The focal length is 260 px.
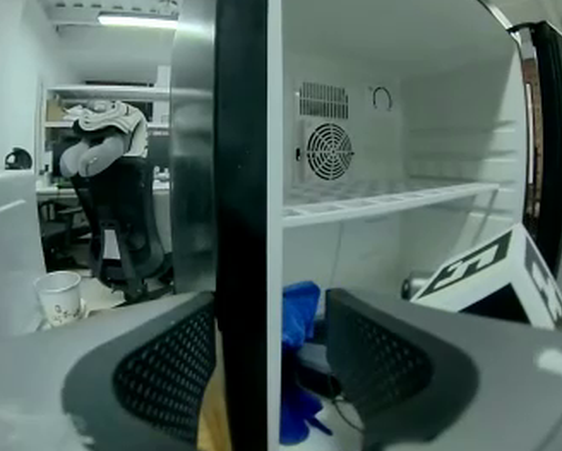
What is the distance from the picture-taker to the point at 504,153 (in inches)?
11.22

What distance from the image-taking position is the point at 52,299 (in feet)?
1.027

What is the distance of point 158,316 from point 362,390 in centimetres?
7.1

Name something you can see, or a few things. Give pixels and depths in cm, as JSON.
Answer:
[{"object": "side wall", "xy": [245, 146], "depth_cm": 9.2}, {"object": "cloth", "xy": [297, 318], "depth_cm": 18.6}]

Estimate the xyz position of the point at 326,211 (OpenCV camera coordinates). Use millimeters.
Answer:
(29, -8, 166)

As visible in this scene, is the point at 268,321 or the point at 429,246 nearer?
the point at 268,321

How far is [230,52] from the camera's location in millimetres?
80

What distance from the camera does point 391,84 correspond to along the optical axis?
0.390 metres

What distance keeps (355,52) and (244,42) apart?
293mm

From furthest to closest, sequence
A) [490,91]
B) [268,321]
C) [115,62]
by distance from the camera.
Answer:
[115,62] > [490,91] > [268,321]

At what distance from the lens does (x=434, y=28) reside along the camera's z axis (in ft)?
0.701

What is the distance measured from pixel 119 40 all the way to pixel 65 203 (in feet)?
7.051

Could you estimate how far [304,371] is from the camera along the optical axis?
0.553 ft

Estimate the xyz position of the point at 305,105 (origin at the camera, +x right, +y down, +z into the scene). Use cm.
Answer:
(3.6, -16.4, 32.9)

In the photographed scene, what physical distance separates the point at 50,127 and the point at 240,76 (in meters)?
3.427

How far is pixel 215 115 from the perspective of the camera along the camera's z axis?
85mm

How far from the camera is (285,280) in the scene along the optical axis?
381 mm

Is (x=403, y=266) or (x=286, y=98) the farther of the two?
(x=403, y=266)
